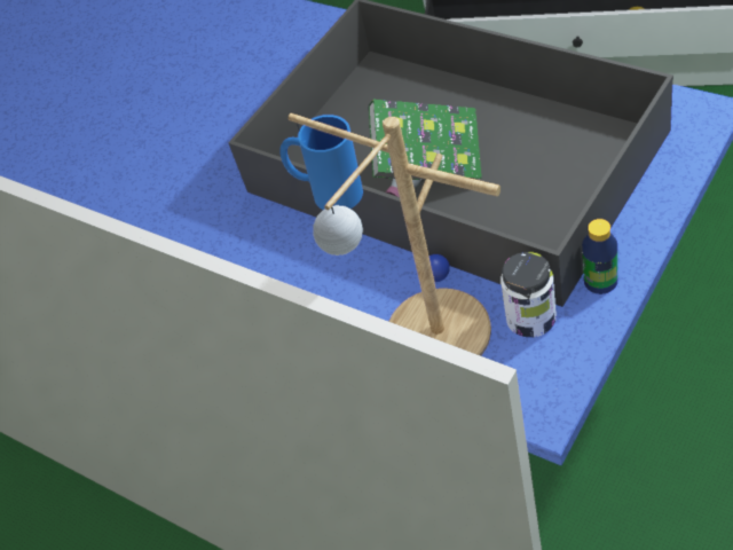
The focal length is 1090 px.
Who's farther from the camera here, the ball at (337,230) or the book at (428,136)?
the book
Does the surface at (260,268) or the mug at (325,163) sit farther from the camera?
the surface at (260,268)
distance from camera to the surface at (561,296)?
~1.59 m
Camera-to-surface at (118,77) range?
~2.15 m
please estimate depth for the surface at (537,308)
~1.52 m
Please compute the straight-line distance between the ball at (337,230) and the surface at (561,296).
~0.49 m
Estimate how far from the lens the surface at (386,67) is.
~2.02 m
